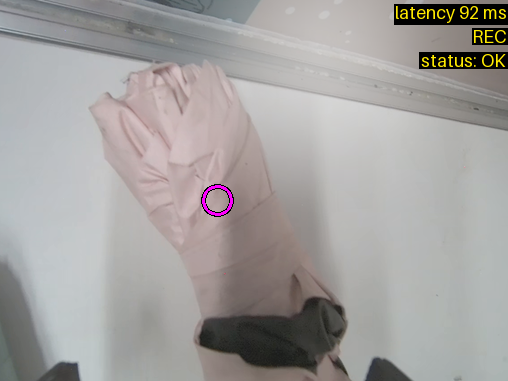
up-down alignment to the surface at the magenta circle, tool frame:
0.037 meters up.
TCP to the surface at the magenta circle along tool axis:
0.040 meters.
